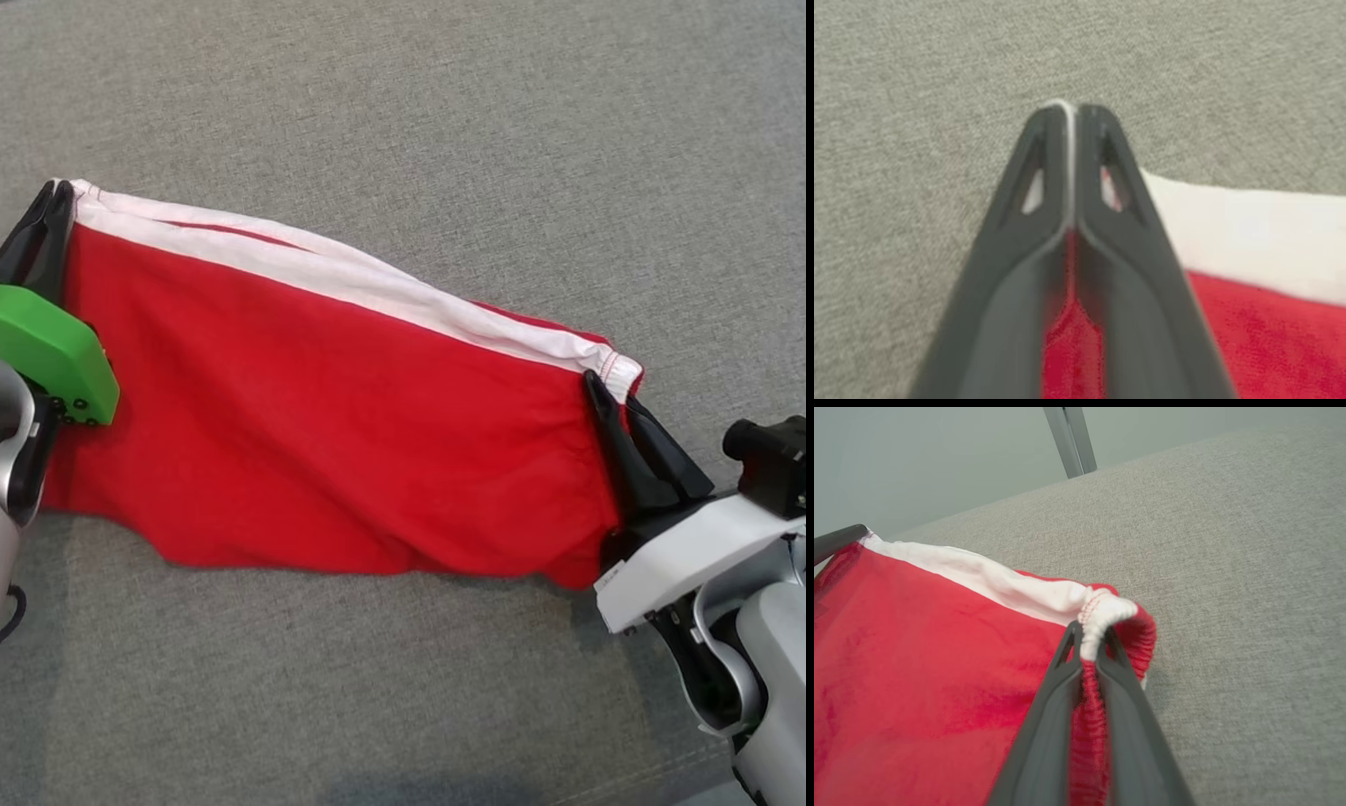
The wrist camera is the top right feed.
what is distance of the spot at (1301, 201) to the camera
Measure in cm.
Roughly 14.1 centimeters from the viewpoint.
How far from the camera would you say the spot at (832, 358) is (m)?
It's 0.110 meters away.
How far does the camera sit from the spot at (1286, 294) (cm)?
Around 13.2 centimeters.
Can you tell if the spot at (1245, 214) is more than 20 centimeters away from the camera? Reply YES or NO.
NO
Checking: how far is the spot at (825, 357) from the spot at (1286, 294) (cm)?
Estimated: 8.3 centimeters.
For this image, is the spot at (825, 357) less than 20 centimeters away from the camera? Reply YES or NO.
YES
